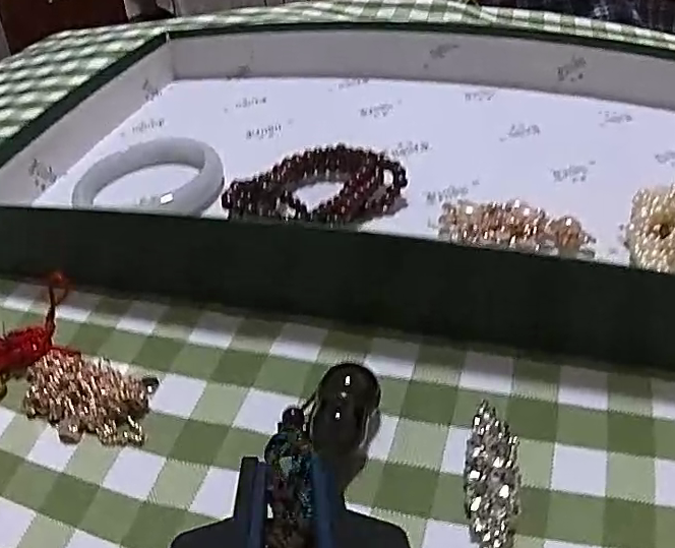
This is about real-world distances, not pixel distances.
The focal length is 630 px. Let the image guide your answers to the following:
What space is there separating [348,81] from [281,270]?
200mm

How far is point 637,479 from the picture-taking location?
141 mm

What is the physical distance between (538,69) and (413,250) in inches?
8.27

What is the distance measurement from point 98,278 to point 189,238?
0.05 metres

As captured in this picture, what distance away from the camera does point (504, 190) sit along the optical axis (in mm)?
248

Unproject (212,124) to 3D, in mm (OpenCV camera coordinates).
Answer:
(-65, -81, 323)

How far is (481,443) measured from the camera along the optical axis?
152 mm

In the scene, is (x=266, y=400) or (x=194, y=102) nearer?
(x=266, y=400)

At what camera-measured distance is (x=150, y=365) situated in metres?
0.19

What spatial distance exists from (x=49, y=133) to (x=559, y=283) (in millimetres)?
251

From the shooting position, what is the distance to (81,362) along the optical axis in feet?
0.59

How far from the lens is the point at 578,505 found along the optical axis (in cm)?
13.8

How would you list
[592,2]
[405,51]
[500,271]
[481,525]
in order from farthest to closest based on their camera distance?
[592,2] → [405,51] → [500,271] → [481,525]

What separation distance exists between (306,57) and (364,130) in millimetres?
89

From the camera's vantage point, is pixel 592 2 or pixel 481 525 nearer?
pixel 481 525

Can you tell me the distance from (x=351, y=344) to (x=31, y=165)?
19.1cm

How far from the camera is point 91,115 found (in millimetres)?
317

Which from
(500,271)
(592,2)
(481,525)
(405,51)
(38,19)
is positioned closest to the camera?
(481,525)

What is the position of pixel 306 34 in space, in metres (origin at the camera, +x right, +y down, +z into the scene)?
(-0.016, -0.143, 0.351)

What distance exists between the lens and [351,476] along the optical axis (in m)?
0.15

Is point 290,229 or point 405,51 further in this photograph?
point 405,51

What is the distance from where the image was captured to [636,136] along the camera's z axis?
0.28 metres

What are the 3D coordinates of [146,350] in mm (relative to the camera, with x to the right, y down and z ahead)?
(-61, 24, 193)
